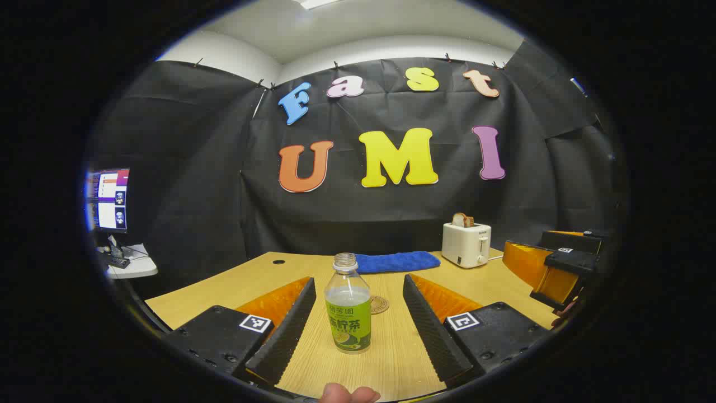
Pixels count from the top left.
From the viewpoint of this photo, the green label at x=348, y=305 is 16.2 centimeters away.
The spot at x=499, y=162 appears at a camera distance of 62.4 centimeters.
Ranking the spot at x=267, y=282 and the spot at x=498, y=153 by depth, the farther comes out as the spot at x=498, y=153.
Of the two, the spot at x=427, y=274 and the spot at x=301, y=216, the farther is the spot at x=301, y=216.
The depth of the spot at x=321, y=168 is 78.2 centimeters.
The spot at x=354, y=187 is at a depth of 73.7 centimeters.
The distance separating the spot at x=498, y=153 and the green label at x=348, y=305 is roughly 92.1 centimeters.
